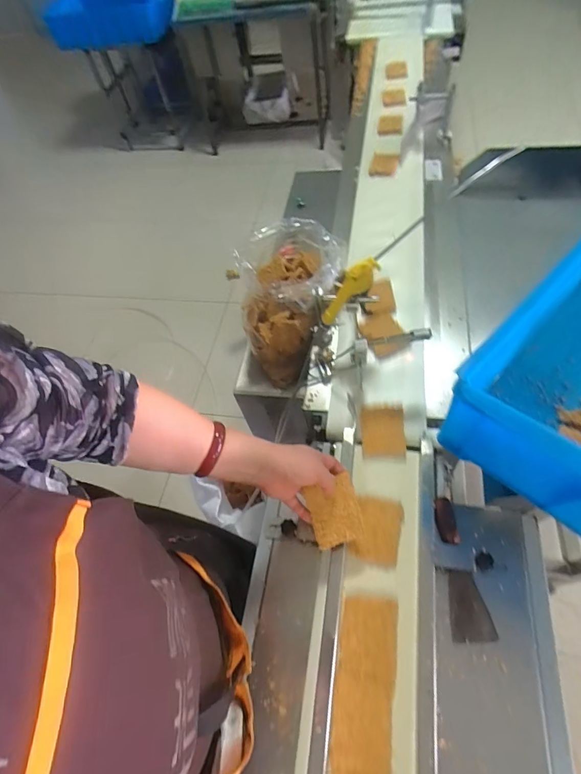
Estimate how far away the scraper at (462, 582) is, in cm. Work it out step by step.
Edge pixels: (447, 498), (469, 644)
True span ≈ 19.6 cm
Apparent span = √((469 - 447)² + (644 - 498)²) = 148 px
Focal length ≈ 400 px
Depth = focal length × true span / apparent span = 400 × 19.6 / 148 = 53.0 cm
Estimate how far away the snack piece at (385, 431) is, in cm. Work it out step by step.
Edge pixels: (382, 405), (382, 458)
True span ≈ 8.9 cm
Apparent span = 458 - 405 = 53 px
Depth = focal length × true span / apparent span = 400 × 8.9 / 53 = 67.2 cm
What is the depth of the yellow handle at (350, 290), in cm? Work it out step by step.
Edge pixels: (367, 258), (332, 325)
True span ≈ 13.1 cm
Apparent span = √((367 - 332)² + (325 - 258)²) = 76 px
Depth = focal length × true span / apparent span = 400 × 13.1 / 76 = 68.9 cm
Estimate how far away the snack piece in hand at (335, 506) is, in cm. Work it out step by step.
Edge pixels: (314, 485), (334, 547)
True span ≈ 9.0 cm
Apparent span = √((334 - 314)² + (547 - 485)²) = 65 px
Depth = focal length × true span / apparent span = 400 × 9.0 / 65 = 55.4 cm
